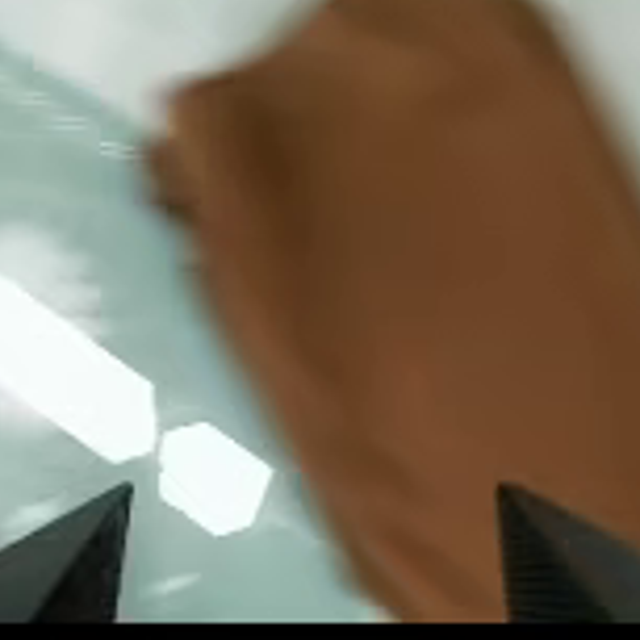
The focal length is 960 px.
Operator: What is the depth value of the spot at (27, 562) (cm)?
Robot: roughly 15 centimetres
Operator: camera to the spot at (437, 520) distance pls
Answer in cm.
Robot: roughly 42 centimetres
Operator: Give the 3D distance separating the spot at (106, 320) and the spot at (89, 345). Answer in cm.
Robot: roughly 2 centimetres
Operator: Say the depth of the spot at (198, 445). Answer in cm.
Robot: roughly 49 centimetres
Operator: Could you estimate how far the spot at (299, 520) is from the camera (cm)?
Robot: roughly 47 centimetres
Operator: Estimate how far from the lens the spot at (432, 512) is. Answer in cm.
Robot: roughly 42 centimetres
Operator: Camera distance of the spot at (89, 345) (cm)?
Robot: roughly 51 centimetres
